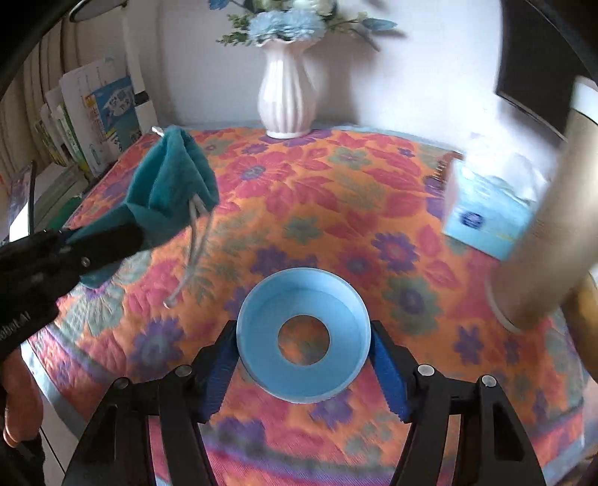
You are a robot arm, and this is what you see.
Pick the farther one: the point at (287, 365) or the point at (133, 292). It would be the point at (133, 292).
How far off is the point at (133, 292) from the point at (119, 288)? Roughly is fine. Just about 21 millimeters.
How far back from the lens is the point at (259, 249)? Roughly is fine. Around 159 millimeters.
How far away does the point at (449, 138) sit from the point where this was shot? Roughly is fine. The depth is 340 millimeters.
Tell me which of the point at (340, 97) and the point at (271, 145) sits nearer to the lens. Pretty sure it's the point at (271, 145).
